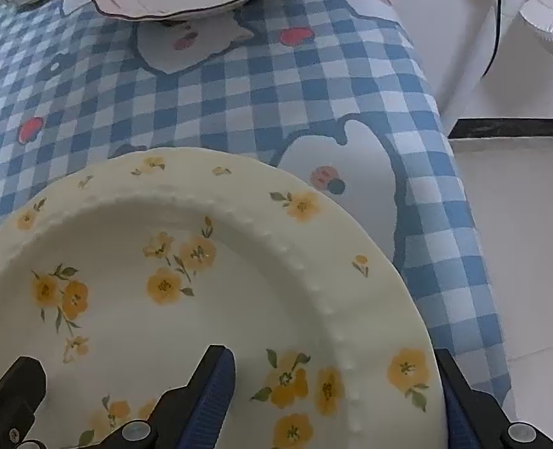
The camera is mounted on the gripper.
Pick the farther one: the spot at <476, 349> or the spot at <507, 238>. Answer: the spot at <507, 238>
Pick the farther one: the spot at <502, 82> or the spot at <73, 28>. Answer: the spot at <502, 82>
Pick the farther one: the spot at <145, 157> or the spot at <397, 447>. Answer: the spot at <145, 157>
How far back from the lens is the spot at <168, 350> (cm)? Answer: 13.4 cm
